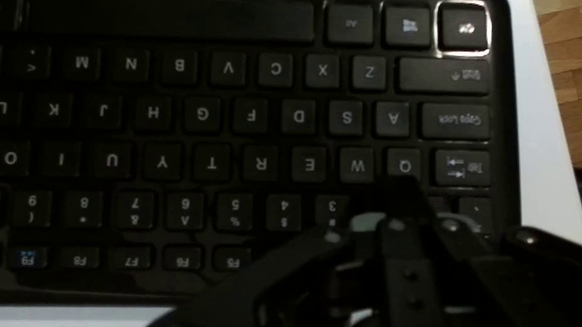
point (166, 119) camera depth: 18cm.
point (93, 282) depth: 18cm.
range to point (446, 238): 12cm.
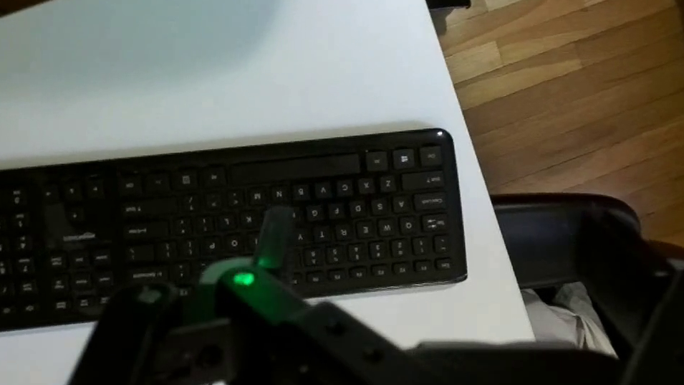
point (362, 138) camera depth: 46cm.
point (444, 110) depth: 47cm.
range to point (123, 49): 45cm.
